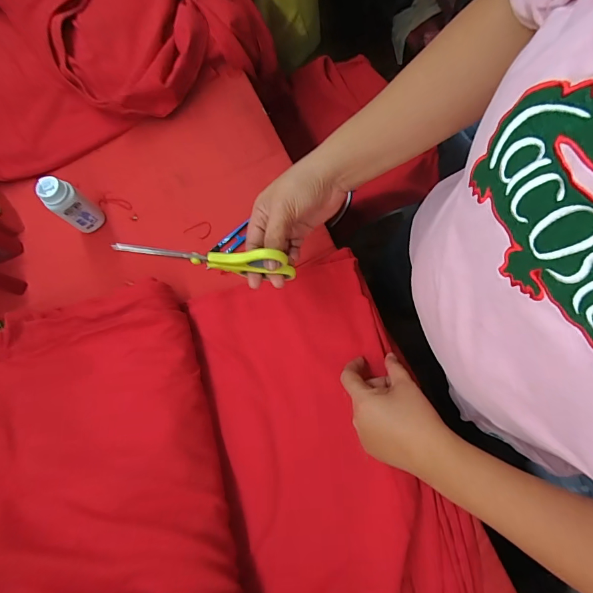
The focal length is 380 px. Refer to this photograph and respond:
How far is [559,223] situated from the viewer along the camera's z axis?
0.635 feet

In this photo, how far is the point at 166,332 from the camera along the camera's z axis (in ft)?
1.535

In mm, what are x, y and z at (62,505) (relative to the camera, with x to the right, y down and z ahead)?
(-231, 207, 373)

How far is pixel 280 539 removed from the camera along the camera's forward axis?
1.478ft

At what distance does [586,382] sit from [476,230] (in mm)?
110

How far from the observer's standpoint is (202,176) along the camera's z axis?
0.587 metres

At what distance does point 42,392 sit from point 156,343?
0.421 feet

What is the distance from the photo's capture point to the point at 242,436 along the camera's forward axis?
48.3 centimetres

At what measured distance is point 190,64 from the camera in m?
0.592

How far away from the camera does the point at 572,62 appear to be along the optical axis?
0.177 m

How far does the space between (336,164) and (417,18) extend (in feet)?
4.896

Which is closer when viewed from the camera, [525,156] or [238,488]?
[525,156]

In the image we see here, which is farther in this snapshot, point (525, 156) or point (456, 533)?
point (456, 533)

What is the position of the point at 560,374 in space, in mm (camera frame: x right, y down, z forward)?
(157, 46, 224)

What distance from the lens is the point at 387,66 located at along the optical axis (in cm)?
160.7

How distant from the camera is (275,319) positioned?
518 millimetres

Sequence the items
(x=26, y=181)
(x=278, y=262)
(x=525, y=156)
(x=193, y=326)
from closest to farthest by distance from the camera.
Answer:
(x=525, y=156), (x=278, y=262), (x=193, y=326), (x=26, y=181)

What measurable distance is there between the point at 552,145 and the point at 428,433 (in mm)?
282

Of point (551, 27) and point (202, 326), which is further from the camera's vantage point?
point (202, 326)

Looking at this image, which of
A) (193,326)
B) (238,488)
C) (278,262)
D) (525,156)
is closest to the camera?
(525,156)

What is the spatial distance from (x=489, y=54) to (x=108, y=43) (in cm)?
60.2

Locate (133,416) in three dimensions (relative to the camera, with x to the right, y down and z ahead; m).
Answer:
(-0.184, 0.135, 0.425)
